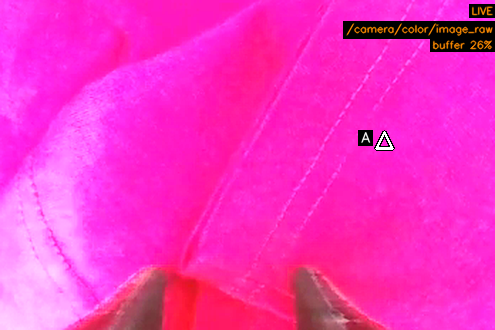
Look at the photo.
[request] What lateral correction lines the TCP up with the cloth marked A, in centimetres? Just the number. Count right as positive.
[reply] +3.6
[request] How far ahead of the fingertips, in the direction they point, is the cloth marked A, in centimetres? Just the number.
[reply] 1.2
